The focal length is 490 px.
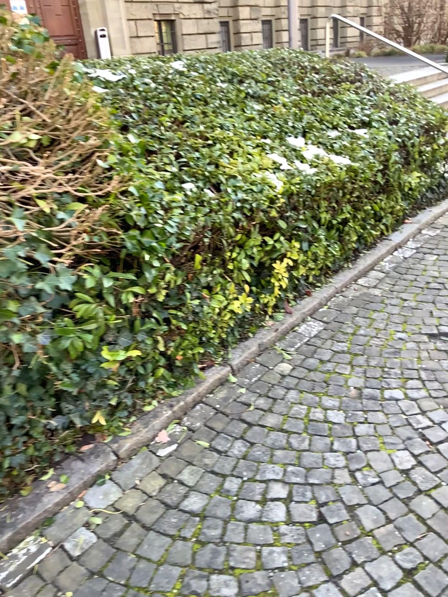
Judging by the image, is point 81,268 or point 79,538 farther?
point 81,268

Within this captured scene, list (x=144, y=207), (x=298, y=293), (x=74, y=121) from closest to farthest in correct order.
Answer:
(x=74, y=121), (x=144, y=207), (x=298, y=293)

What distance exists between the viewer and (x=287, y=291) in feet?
10.4

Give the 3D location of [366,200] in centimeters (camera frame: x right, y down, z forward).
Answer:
(113, -72, 390)

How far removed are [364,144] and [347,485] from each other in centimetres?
274

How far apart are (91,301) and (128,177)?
57 centimetres

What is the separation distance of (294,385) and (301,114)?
230cm

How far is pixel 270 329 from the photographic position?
3.00 meters

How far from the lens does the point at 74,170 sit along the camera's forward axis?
2107 mm

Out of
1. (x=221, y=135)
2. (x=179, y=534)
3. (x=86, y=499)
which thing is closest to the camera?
(x=179, y=534)

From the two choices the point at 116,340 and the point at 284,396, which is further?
the point at 284,396

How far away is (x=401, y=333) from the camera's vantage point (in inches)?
112

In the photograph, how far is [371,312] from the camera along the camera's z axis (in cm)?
312

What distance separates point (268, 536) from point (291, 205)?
202 centimetres

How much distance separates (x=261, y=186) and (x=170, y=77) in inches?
48.0

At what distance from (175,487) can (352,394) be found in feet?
3.20

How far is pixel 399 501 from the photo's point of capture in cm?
181

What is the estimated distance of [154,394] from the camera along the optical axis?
2.39 metres

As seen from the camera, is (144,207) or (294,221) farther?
(294,221)

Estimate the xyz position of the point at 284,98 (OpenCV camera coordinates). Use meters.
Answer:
(0.49, -1.53, 3.88)

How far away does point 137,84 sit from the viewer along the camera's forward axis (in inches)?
124

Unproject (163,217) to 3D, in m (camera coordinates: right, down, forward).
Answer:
(-0.29, -0.36, 2.37)

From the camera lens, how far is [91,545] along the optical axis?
1767 millimetres
